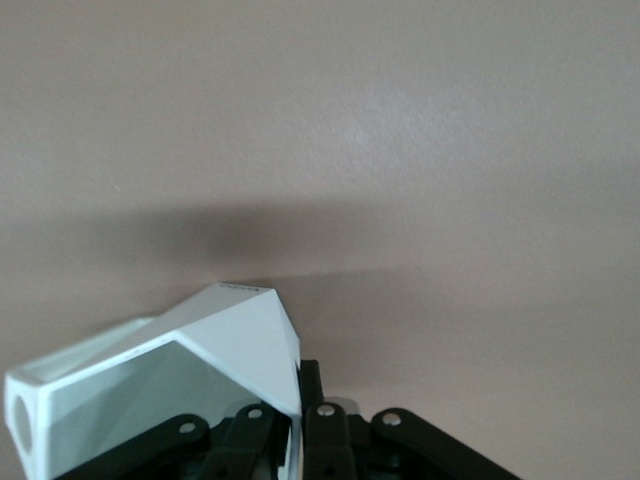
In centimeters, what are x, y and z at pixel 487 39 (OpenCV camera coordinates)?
(8.2, -10.1, 19.1)

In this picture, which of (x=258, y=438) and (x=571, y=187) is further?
(x=571, y=187)

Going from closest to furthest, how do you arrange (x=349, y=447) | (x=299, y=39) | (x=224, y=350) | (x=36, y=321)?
(x=349, y=447) < (x=224, y=350) < (x=299, y=39) < (x=36, y=321)

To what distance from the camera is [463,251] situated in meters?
0.208

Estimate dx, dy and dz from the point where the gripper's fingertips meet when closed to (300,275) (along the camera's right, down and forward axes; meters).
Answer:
(-0.001, -0.041, 0.045)

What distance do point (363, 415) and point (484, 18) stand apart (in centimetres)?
22.1

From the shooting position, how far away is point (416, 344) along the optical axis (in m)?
0.216

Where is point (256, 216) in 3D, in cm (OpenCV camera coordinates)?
(-3.5, -1.3, 20.4)

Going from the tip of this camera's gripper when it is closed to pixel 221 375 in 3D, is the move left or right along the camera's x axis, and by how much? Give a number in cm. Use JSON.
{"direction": "left", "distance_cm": 4.1}

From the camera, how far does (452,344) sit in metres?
0.216

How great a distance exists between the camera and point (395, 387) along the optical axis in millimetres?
220

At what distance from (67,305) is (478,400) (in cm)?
23.7

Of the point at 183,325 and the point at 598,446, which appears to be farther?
the point at 598,446

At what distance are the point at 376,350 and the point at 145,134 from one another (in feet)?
0.552

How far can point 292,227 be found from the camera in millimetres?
205

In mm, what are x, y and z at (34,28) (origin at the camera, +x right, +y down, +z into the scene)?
(-141, -104, 188)

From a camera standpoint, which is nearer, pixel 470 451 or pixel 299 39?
pixel 470 451

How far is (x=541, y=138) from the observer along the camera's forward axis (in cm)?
19.9

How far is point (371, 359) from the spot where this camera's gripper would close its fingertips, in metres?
0.066

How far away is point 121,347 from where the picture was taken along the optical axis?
0.143 metres

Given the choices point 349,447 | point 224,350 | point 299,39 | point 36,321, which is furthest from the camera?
point 36,321

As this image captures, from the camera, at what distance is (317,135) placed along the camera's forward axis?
0.198m

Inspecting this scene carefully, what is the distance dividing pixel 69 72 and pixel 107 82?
0.019 m

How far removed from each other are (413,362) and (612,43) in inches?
7.60

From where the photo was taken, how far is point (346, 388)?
220mm

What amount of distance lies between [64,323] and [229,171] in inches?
4.93

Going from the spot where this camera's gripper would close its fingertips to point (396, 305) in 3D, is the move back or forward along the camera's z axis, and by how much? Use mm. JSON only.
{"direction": "forward", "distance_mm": 49}
